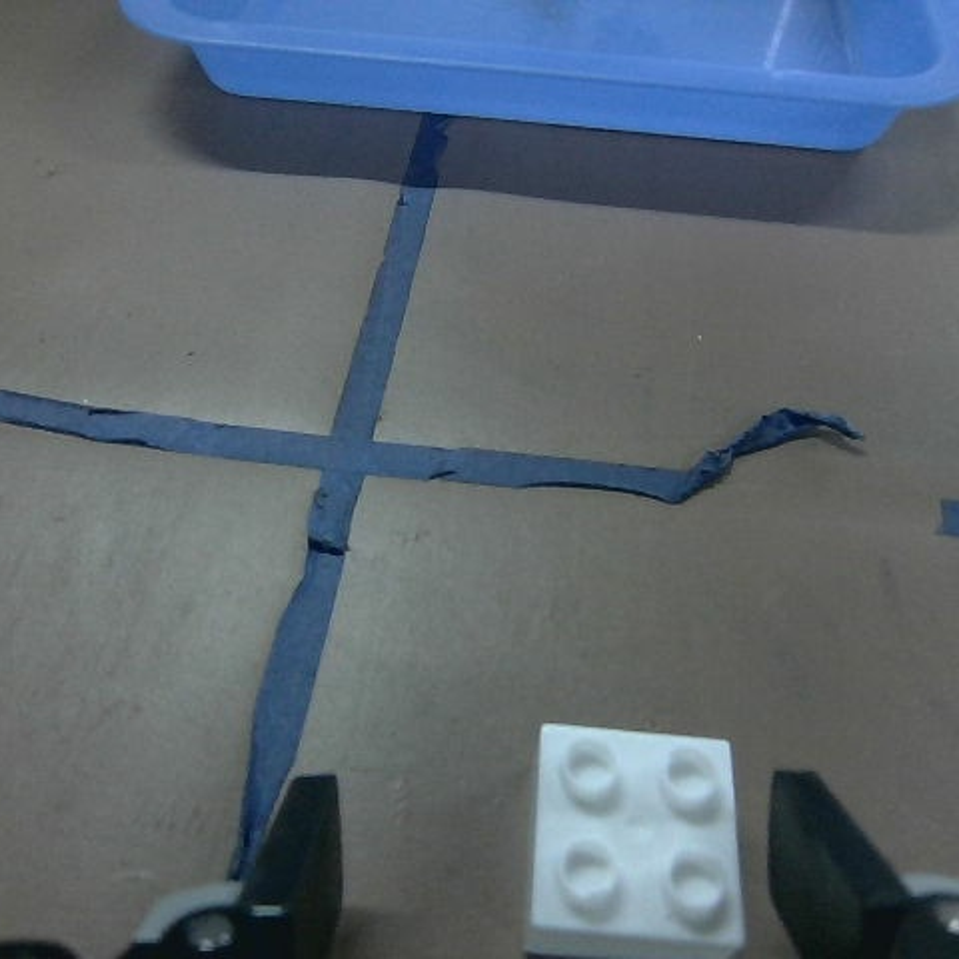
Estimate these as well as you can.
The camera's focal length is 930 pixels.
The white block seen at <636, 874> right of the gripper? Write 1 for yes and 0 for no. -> 1
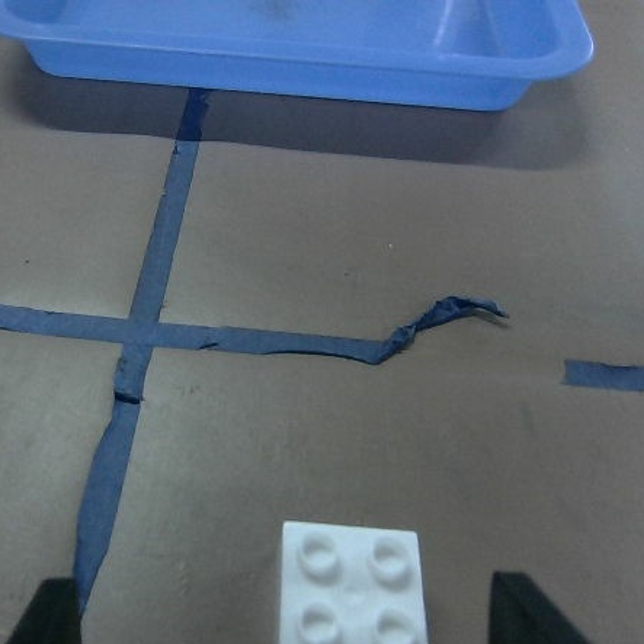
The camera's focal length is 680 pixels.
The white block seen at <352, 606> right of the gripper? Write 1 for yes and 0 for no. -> 1
